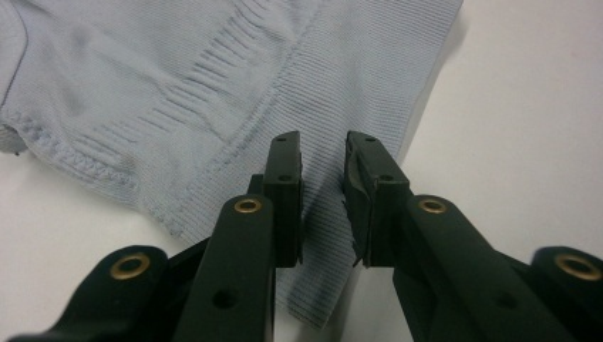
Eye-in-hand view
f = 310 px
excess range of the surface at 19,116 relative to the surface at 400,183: 3.3 centimetres.
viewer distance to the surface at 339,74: 11.8 centimetres.
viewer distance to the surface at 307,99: 11.1 centimetres.
